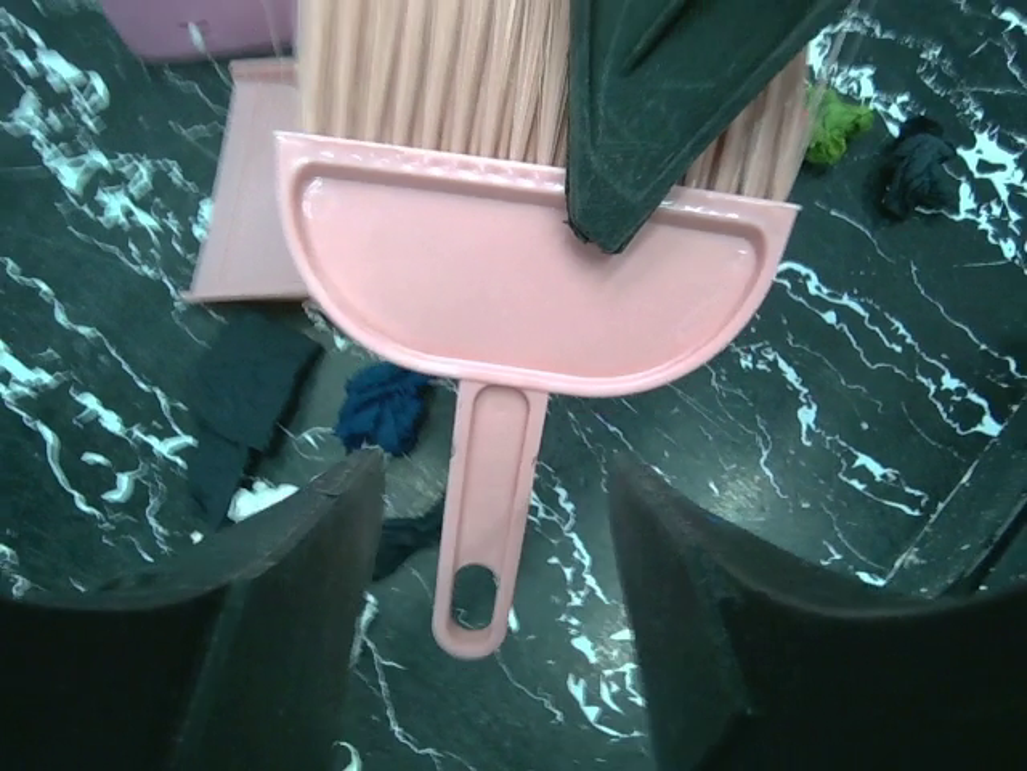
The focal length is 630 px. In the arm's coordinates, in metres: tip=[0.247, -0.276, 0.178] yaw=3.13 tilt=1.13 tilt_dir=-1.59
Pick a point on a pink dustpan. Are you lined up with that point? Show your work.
Pink dustpan: pixel (443, 261)
Spot straight below the gripper: (493, 474)
Error right in the picture ≈ -0.013 m
Error up in the picture ≈ 0.047 m
Picture right, in the arm's axes = (cos(yaw), sin(yaw)) = (cos(3.13), sin(3.13)) = (-1.000, 0.012)
Picture up, in the arm's axes = (-sin(yaw), cos(yaw)) = (-0.012, -1.000)
Move = error right · picture right + error up · picture up = -0.013 · (-1.000, 0.012) + 0.047 · (-0.012, -1.000) = (0.012, -0.047) m
Goal = tip + move = (0.247, -0.276) + (0.012, -0.047) = (0.259, -0.323) m
Distance to move = √(0.012² + (-0.047)²) = 0.049 m
Lined up (within 0.02 m)? 0.049 ≥ 0.02, so no
